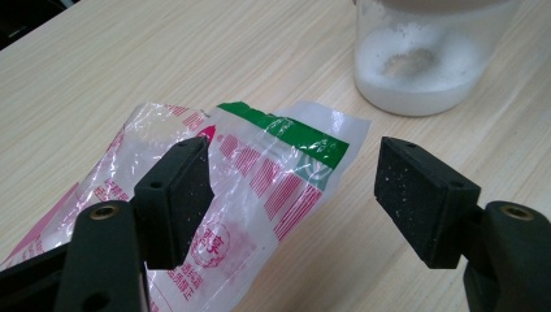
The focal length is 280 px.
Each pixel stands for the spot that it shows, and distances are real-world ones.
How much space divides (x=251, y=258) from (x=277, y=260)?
0.05 metres

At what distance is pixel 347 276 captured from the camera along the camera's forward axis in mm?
146

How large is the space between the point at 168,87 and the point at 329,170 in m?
0.19

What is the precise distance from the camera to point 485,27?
0.13 meters

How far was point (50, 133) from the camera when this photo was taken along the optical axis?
0.26 metres

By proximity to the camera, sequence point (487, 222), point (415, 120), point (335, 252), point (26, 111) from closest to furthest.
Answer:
point (487, 222), point (335, 252), point (415, 120), point (26, 111)

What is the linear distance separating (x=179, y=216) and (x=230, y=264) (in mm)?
52

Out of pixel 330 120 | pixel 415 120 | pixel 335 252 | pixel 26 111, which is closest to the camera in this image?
pixel 330 120

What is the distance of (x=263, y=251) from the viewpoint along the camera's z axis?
0.369 ft

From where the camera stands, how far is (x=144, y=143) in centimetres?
15.2

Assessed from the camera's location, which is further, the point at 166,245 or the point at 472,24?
the point at 472,24

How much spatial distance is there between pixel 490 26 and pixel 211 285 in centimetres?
16.8

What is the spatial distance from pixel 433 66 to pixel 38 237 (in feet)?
0.72

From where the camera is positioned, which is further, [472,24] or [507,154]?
[507,154]

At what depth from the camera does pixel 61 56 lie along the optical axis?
320mm

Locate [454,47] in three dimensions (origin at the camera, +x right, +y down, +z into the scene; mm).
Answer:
(88, -53, 136)

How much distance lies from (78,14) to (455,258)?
0.47 meters

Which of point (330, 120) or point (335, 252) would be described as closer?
point (330, 120)

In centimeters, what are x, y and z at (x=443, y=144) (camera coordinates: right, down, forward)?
(10.3, -0.6, 17.0)

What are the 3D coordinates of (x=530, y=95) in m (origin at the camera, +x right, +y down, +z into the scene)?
(0.161, -0.038, 0.175)

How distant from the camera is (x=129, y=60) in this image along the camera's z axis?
0.29 metres

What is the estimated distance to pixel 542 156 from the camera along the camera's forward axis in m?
0.15

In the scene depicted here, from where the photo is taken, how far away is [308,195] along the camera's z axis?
0.12m
